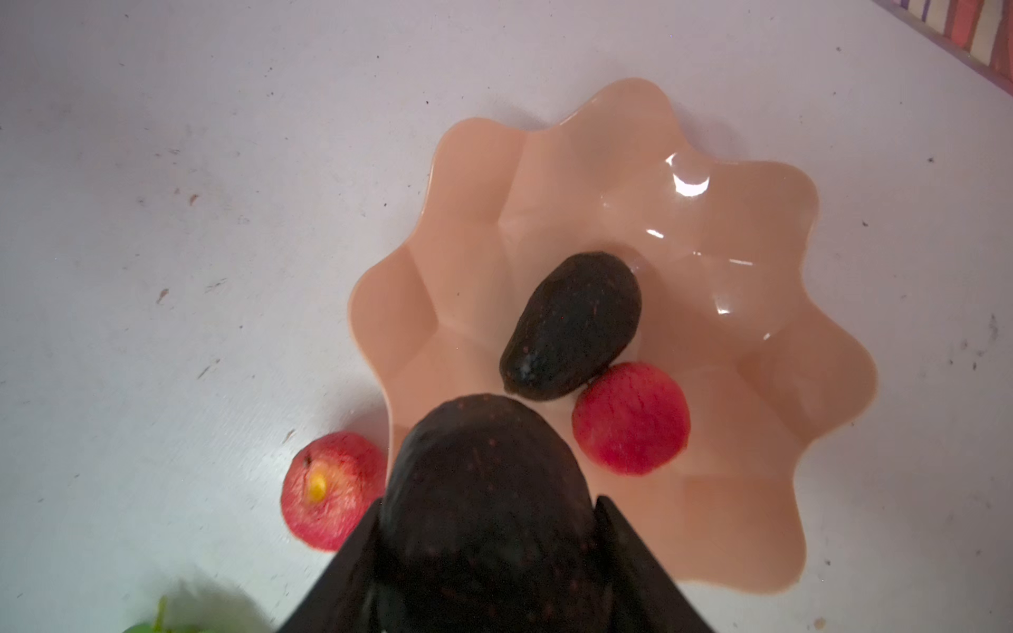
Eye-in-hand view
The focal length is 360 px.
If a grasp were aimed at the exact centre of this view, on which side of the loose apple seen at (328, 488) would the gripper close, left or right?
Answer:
Right.
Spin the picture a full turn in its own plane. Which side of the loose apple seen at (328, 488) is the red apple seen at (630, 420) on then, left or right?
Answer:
Right.
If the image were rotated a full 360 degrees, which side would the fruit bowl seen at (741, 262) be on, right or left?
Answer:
Right.
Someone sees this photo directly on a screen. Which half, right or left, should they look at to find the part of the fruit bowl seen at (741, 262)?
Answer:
Right.
